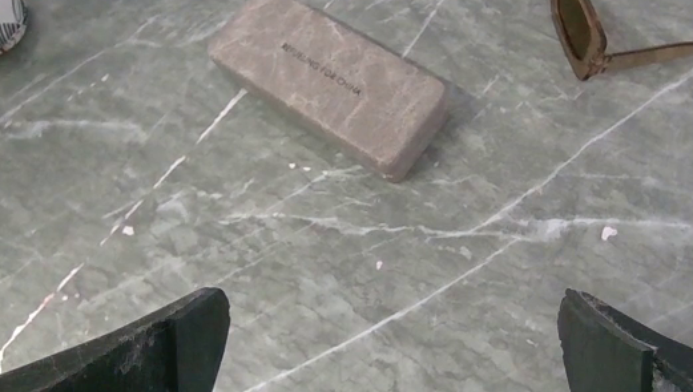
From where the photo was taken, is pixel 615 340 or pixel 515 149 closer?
pixel 615 340

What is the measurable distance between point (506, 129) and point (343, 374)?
18.6cm

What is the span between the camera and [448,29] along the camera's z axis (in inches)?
16.10

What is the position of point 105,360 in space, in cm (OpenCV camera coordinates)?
(-3.9, 2.7, 9.8)

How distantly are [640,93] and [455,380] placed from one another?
0.715 ft

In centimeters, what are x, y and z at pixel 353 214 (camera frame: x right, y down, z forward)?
(0.5, 1.3, 37.8)

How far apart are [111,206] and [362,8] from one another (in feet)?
0.75

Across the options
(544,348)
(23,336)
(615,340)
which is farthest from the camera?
(23,336)

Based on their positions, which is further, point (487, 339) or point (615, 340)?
point (487, 339)

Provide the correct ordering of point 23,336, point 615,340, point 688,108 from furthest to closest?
point 23,336, point 688,108, point 615,340

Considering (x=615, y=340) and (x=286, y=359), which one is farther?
(x=286, y=359)

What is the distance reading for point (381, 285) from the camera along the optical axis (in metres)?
0.36

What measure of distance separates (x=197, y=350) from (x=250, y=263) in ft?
0.83

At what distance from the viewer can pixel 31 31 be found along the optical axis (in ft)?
1.65

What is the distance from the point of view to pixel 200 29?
46.2 centimetres

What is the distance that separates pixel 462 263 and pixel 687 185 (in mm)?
146

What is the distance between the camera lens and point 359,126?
36.0 cm

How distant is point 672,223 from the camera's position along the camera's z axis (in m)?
0.33

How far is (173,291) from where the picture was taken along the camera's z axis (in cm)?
39.0

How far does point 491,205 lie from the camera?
357 millimetres

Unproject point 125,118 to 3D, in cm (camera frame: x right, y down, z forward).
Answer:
(-16.0, -5.6, 44.9)

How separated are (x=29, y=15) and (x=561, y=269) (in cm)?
46.3

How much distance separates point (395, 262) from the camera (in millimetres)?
360
